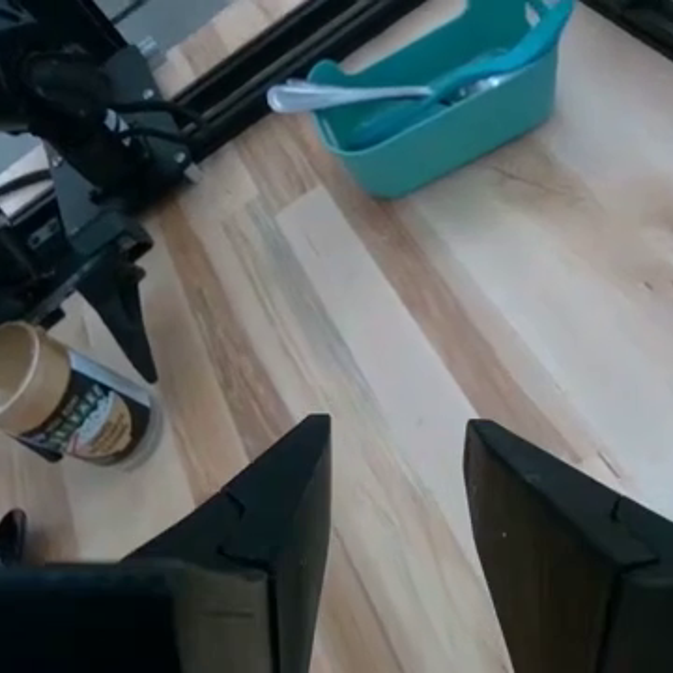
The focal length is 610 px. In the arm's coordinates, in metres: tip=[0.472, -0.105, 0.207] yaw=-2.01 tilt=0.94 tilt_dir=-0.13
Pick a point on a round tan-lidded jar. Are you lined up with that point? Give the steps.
Round tan-lidded jar: pixel (34, 391)
Going straight down, the gripper lands at: (542, 590)
Offset right in the picture: about -0.254 m
Offset up in the picture: about 0.105 m
Picture right, in the arm's axes = (cos(yaw), sin(yaw)) = (cos(-2.01), sin(-2.01)) = (-0.425, -0.905)
Picture up, in the arm's axes = (-sin(yaw), cos(yaw)) = (0.905, -0.425)
Move = offset right * picture right + offset up * picture up = -0.254 * (-0.425, -0.905) + 0.105 * (0.905, -0.425) = (0.203, 0.185) m
Target = tip + move = (0.472, -0.105) + (0.203, 0.185) = (0.675, 0.080) m
Distance to move = sqrt(0.203^2 + 0.185^2) = 0.275 m
Lined up (within 0.02 m)? 0.275 >= 0.02, so no
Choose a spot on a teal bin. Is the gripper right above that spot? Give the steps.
Teal bin: pixel (453, 131)
Going straight down, the gripper lands at: (542, 590)
Offset right in the picture: about -0.009 m
Offset up in the picture: about 0.257 m
Picture right, in the arm's axes = (cos(yaw), sin(yaw)) = (cos(-2.01), sin(-2.01)) = (-0.425, -0.905)
Picture up, in the arm's axes = (-sin(yaw), cos(yaw)) = (0.905, -0.425)
Move = offset right * picture right + offset up * picture up = -0.009 * (-0.425, -0.905) + 0.257 * (0.905, -0.425) = (0.236, -0.101) m
Target = tip + move = (0.472, -0.105) + (0.236, -0.101) = (0.708, -0.206) m
Distance to move = sqrt(0.236^2 + (-0.101)^2) = 0.257 m
Lined up (within 0.02 m)? 0.257 >= 0.02, so no
